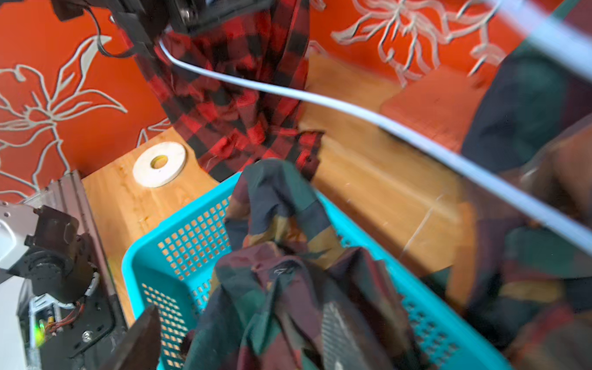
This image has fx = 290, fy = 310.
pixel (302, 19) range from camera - 20.7 in.
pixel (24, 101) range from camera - 19.5 in.
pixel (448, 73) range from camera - 25.0 in.
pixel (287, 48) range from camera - 21.2 in.
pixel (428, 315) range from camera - 12.8 in.
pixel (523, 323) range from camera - 14.8 in.
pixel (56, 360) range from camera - 15.2 in.
